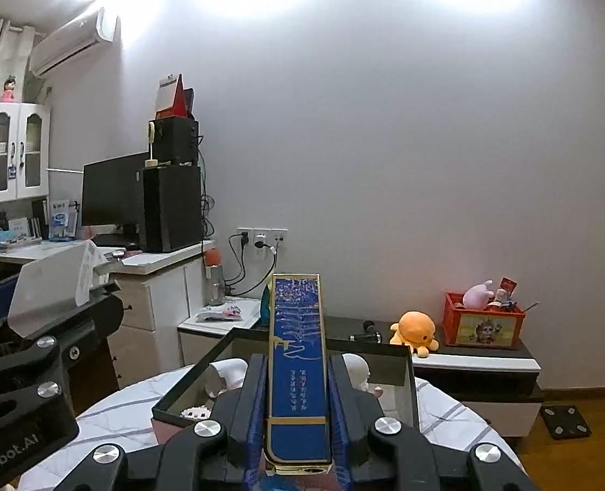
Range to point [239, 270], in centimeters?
160 centimeters.
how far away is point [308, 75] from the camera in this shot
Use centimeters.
139 centimeters.
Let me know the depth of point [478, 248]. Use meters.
1.33 meters.
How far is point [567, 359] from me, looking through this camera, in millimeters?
1259 millimeters.
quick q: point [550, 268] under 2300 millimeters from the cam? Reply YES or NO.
YES.
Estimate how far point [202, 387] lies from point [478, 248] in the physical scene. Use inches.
52 inches.
